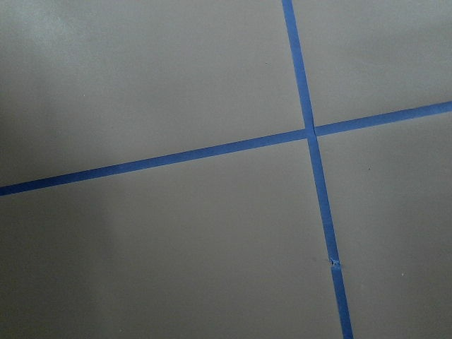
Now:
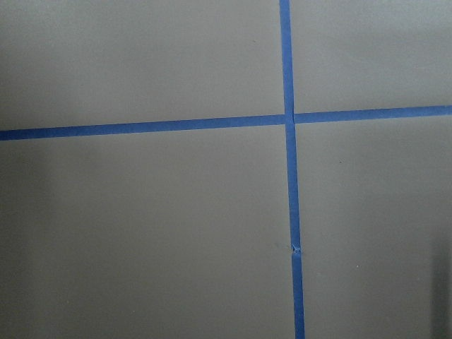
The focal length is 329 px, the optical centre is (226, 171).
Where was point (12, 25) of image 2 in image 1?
[48, 83]
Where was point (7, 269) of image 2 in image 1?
[65, 303]
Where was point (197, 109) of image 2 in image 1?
[219, 135]
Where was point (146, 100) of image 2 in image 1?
[171, 133]
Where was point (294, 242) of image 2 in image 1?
[331, 255]
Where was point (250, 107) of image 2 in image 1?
[270, 127]
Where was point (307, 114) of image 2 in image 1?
[328, 126]
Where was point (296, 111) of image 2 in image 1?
[316, 124]
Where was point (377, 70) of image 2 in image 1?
[395, 71]
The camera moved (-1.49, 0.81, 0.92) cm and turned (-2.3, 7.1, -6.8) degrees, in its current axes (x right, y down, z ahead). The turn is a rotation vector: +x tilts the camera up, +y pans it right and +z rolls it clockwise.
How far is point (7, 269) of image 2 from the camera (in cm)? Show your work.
In image 1: (65, 303)
Lens distortion: small
Without the rotation = (65, 303) rotated by (2.3, -7.1, 6.8) degrees = (-1, 274)
Disparity in x = -1 − 7 = -8 px, too small to triangulate
Estimated depth ≈ 33.4 cm
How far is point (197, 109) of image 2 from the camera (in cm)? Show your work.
In image 1: (219, 135)
Lens distortion: small
Without the rotation = (219, 135) rotated by (2.3, -7.1, 6.8) degrees = (183, 118)
Disparity in x = 183 − 197 = -14 px
Pixels from centre = 183 − 226 = -43 px
Depth = (focal length × move right − pixels from centre × move ahead) / disparity = (329 × (-1.49) − (-43) × 0.92) / (-14) = (-490.21 − (-39.56)) / (-14) = -450.65 / (-14) = 32.2 cm
